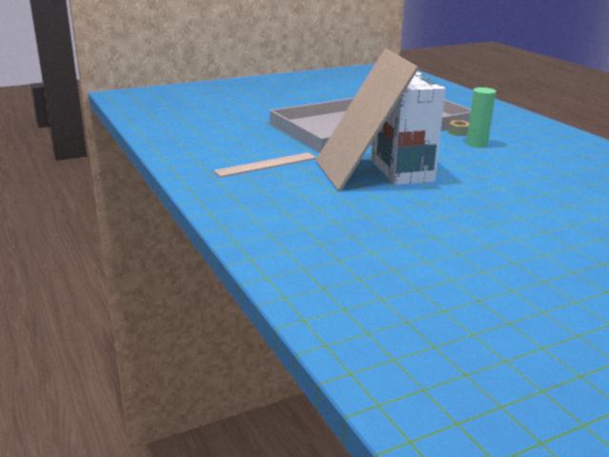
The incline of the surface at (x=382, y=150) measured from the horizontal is 90°.
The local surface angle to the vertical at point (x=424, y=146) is 0°.
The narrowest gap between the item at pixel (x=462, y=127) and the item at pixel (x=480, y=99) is 2.6 centimetres.
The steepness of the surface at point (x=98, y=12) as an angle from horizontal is 90°.
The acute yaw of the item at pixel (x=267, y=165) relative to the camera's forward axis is 59°.
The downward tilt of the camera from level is 26°.
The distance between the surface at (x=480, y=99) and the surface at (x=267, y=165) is 34.6 centimetres.
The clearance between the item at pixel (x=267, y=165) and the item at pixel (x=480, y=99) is 25.6 centimetres.
